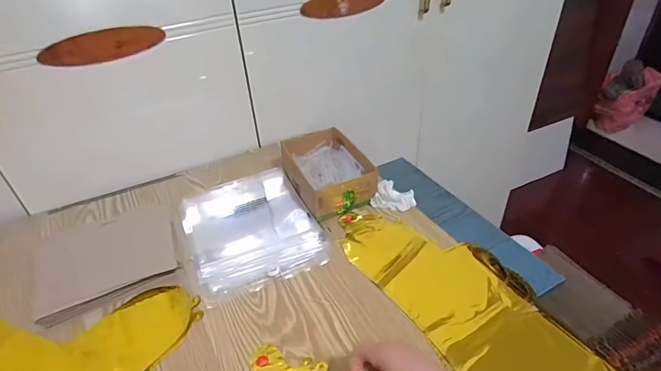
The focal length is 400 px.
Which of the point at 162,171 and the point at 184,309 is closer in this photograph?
the point at 184,309

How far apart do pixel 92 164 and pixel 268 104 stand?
1.269 ft

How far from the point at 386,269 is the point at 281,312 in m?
0.168

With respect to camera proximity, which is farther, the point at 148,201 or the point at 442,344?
the point at 148,201

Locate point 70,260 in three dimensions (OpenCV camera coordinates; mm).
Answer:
(-418, 121, 643)

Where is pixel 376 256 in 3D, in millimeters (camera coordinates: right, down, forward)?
(73, 113, 637)

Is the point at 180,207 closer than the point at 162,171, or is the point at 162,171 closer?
the point at 180,207

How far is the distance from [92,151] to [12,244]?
0.230 metres

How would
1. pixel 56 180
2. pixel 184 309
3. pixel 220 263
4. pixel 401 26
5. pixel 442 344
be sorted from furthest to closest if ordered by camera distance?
pixel 401 26 > pixel 56 180 > pixel 220 263 > pixel 184 309 > pixel 442 344

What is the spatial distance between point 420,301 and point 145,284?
1.354 feet

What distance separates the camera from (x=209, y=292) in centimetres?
59.2

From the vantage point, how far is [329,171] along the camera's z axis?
76.8cm

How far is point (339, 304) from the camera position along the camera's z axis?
56.7 centimetres

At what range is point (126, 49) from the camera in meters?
0.710

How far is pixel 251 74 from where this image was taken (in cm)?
84.8

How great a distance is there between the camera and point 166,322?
21.73 inches

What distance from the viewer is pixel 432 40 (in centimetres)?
107.0

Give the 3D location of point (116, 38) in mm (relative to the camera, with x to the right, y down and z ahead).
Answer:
(-371, -255, 693)

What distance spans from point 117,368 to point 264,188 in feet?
1.257

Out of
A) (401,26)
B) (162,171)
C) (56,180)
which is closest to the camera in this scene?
(56,180)

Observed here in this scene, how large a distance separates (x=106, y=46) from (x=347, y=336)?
62.0 cm

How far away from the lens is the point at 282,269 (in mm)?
625

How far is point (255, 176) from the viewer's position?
0.824 m
